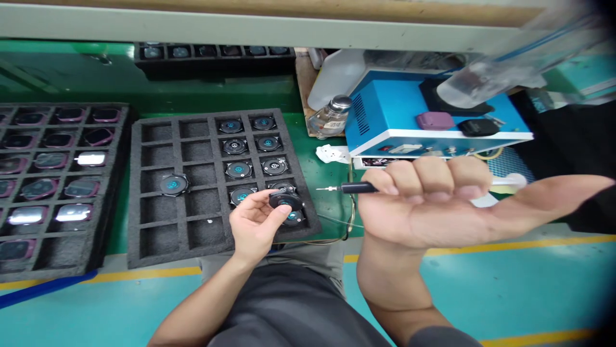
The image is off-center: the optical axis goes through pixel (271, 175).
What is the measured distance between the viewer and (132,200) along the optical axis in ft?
0.89

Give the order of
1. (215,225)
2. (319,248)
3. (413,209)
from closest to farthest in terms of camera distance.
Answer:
(413,209), (215,225), (319,248)

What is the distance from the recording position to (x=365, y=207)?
0.17 m

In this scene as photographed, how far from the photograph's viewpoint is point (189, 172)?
31.3 cm

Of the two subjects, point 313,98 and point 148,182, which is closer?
point 148,182

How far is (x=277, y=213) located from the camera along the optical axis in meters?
0.21

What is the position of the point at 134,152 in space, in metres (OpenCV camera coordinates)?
(-0.265, -0.060, 0.301)

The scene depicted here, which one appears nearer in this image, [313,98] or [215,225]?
[215,225]

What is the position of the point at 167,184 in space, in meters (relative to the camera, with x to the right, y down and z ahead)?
(-0.183, 0.019, 0.275)

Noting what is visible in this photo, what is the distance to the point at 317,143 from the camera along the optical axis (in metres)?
0.38

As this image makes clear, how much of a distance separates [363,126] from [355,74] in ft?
0.41

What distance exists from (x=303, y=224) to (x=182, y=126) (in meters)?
0.37

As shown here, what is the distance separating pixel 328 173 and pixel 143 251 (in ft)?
1.28

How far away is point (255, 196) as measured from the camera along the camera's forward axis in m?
0.23

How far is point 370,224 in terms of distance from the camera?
0.17 meters

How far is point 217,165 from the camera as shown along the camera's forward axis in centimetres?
30.3

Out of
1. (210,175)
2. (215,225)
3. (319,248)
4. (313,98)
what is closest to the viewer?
(215,225)

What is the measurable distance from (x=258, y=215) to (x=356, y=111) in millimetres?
330

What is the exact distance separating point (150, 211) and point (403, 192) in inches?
14.66

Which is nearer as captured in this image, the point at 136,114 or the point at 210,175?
the point at 210,175

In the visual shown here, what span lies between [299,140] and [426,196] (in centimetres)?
29.4

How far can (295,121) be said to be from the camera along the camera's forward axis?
1.319 ft

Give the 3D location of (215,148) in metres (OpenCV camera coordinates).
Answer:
(-0.112, -0.072, 0.315)
